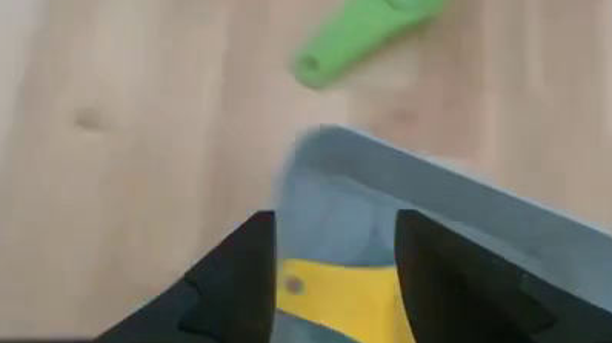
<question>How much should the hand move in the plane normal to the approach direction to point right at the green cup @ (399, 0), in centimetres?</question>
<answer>6.3 cm to the right, 3.3 cm up</answer>
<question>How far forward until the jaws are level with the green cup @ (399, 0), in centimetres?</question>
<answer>about 28.1 cm</answer>
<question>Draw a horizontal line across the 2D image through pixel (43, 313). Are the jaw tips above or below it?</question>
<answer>above</answer>
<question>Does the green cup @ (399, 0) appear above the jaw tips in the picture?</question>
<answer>yes</answer>
